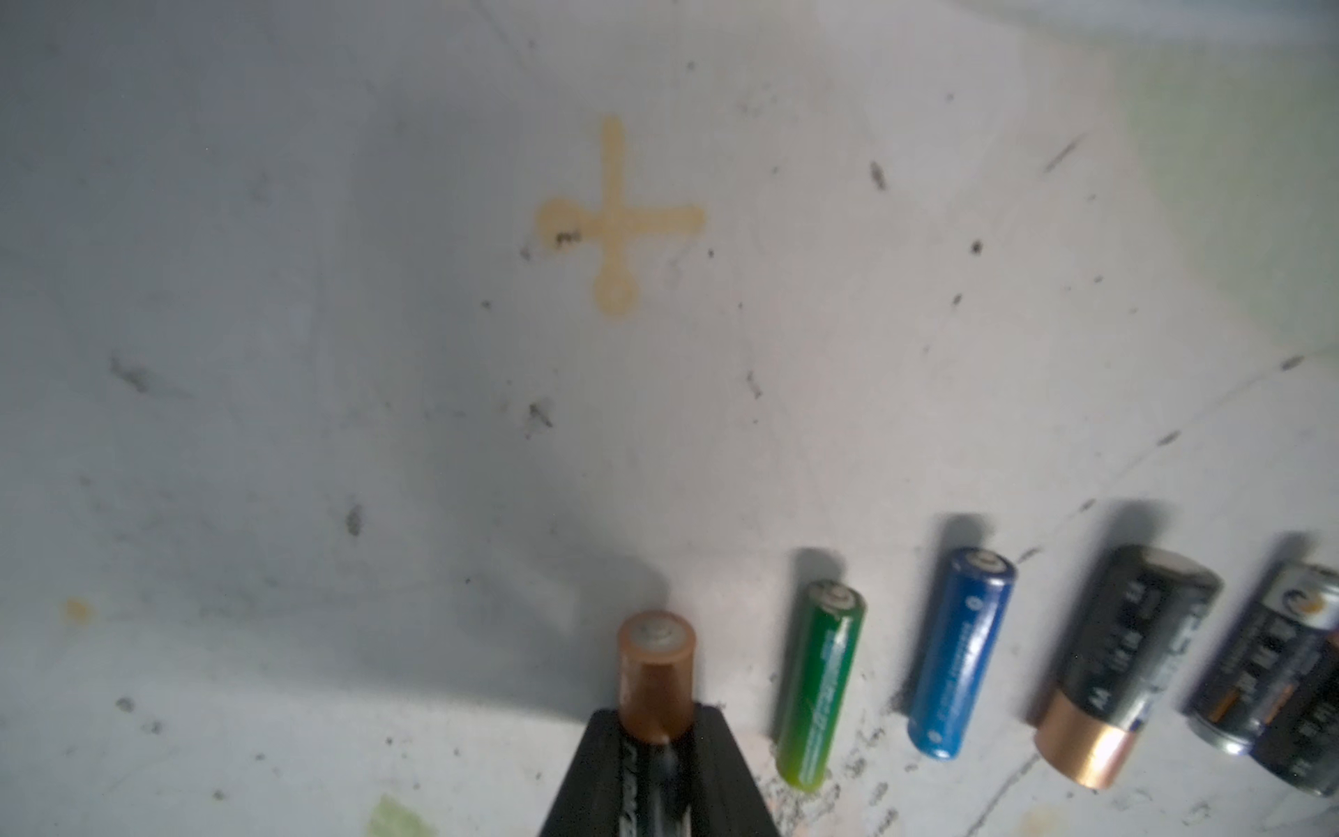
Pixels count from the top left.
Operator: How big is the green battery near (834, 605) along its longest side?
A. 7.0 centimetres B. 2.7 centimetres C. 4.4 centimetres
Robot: C.
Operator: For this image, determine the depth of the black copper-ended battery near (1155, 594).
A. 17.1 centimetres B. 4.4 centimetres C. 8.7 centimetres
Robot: C.
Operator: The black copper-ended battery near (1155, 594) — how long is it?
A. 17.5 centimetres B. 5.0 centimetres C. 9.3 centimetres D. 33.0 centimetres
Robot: B.
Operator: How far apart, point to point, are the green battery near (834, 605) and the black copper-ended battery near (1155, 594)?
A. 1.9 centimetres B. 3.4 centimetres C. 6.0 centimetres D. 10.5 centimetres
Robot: C.
